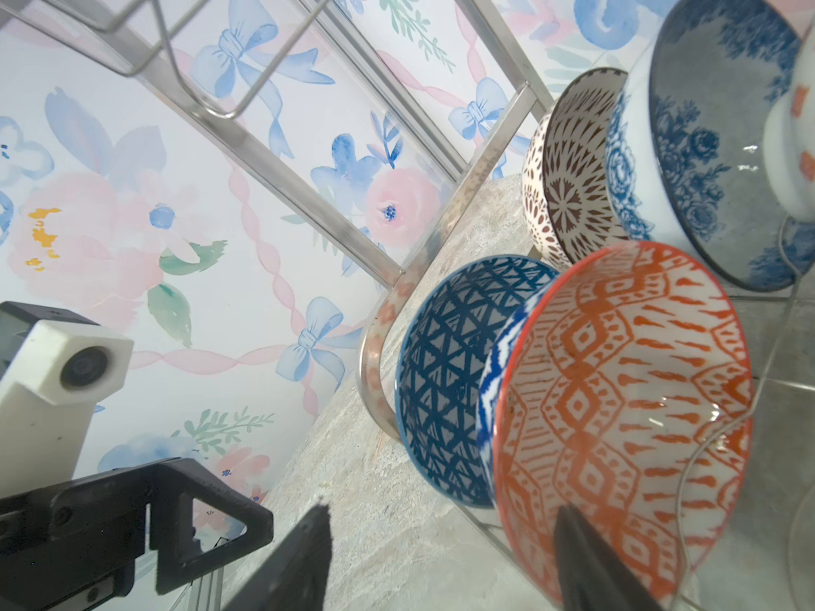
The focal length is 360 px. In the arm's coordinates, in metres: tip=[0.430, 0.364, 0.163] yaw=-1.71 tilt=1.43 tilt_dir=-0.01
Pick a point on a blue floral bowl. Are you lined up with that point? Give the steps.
Blue floral bowl: pixel (460, 319)
Where the gripper would land if it went straight down: (515, 564)
Gap right in the image ≈ 0.001 m
Gap up in the image ≈ 0.090 m
Image right, in the arm's axes = (cos(yaw), sin(yaw)) = (cos(-1.71), sin(-1.71)) = (-0.139, -0.990)
Image up, in the arm's axes = (-sin(yaw), cos(yaw)) = (0.990, -0.139)
Move = gap right × image right + gap up × image up = 0.001 × (-0.139, -0.990) + 0.090 × (0.990, -0.139) = (0.089, -0.013) m
New position = tip + move = (0.430, 0.364) + (0.089, -0.013) = (0.519, 0.351) m
Length of the move = √(0.089² + (-0.013)²) = 0.090 m
Lined up (within 0.02 m)? 0.090 ≥ 0.02, so no
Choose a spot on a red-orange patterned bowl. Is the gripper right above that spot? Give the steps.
Red-orange patterned bowl: pixel (627, 375)
Where the gripper would land if it went straight down: (515, 564)
Gap right in the image ≈ 0.046 m
Gap up in the image ≈ 0.075 m
Image right, in the arm's axes = (cos(yaw), sin(yaw)) = (cos(-1.71), sin(-1.71)) = (-0.139, -0.990)
Image up, in the arm's axes = (-sin(yaw), cos(yaw)) = (0.990, -0.139)
Move = gap right × image right + gap up × image up = 0.046 × (-0.139, -0.990) + 0.075 × (0.990, -0.139) = (0.068, -0.056) m
New position = tip + move = (0.430, 0.364) + (0.068, -0.056) = (0.498, 0.308) m
Length of the move = √(0.068² + (-0.056)²) = 0.088 m
Lined up (within 0.02 m)? 0.088 ≥ 0.02, so no
